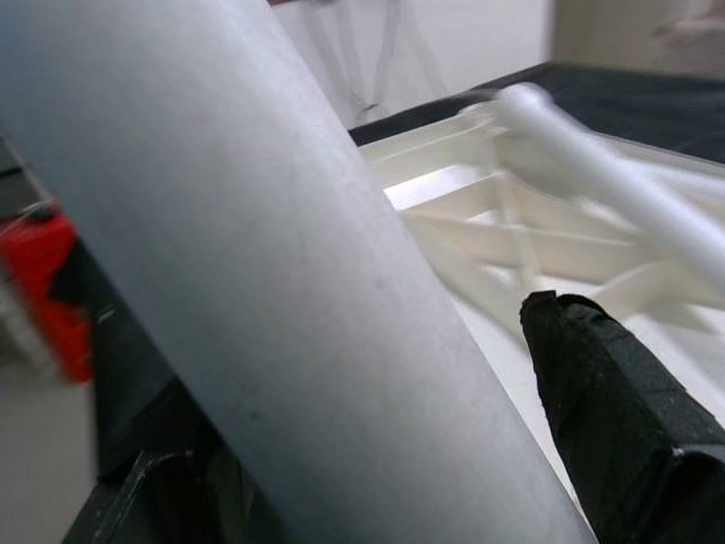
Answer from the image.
The spot at pixel <482, 399> sits 6.3 cm from the camera.
From the spot at pixel <625, 527> to the spot at pixel <485, 517> it is 2.0 cm.
The distance between the camera and the spot at pixel <485, 517> comes out to 6.0 cm.
Looking through the camera, the spot at pixel <378, 483> is about 5.8 cm away.
The distance between the camera and the spot at pixel <625, 527> comes out to 6.2 cm.
The depth of the spot at pixel <656, 367> is 6.7 cm.
The spot at pixel <570, 453> sits 7.7 cm from the camera.
The estimated depth of the spot at pixel <253, 466> from the camera is 6.2 cm.
